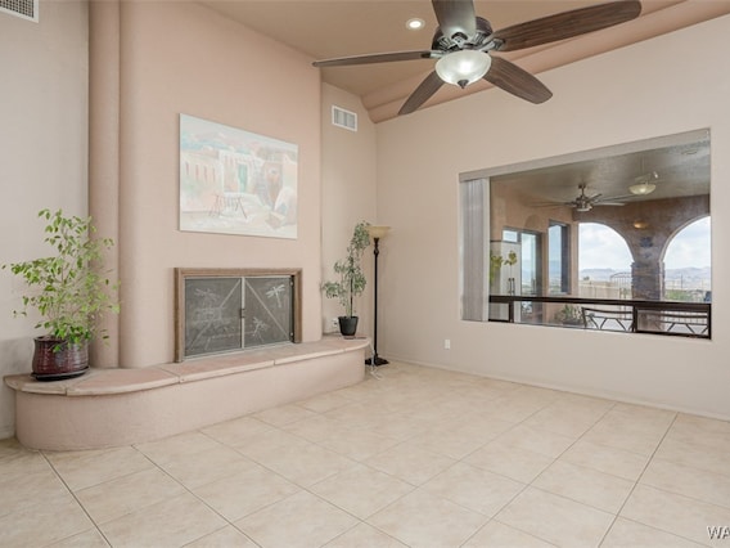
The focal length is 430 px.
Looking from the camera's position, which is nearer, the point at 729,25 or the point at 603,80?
the point at 729,25

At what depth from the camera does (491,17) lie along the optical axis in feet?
13.6

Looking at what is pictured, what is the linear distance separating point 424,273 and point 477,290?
77 centimetres

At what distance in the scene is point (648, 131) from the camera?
399 cm

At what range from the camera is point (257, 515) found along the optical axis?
88.5 inches

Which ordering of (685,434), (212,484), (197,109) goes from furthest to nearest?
1. (197,109)
2. (685,434)
3. (212,484)

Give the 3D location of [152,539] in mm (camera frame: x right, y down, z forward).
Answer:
(-1015, 1267, 2038)

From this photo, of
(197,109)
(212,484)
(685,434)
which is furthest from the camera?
(197,109)

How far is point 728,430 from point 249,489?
3683mm

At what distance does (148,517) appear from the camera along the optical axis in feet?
7.30

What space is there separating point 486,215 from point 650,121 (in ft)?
6.19

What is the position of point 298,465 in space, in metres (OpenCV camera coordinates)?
(-0.44, 1.26, 2.82)

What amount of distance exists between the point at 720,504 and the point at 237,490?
2.70 m

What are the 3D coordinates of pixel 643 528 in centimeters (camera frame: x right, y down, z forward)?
(139, 127, 212)

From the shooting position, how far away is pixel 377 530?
211 cm

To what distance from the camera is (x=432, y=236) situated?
5.67 metres

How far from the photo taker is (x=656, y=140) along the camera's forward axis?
3.98 metres

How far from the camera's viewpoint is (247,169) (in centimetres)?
443

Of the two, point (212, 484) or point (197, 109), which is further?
point (197, 109)

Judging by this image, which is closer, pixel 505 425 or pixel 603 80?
pixel 505 425

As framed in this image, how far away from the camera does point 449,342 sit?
18.1 feet

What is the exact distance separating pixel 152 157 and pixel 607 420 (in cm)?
455

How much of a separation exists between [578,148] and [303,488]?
4.11 meters
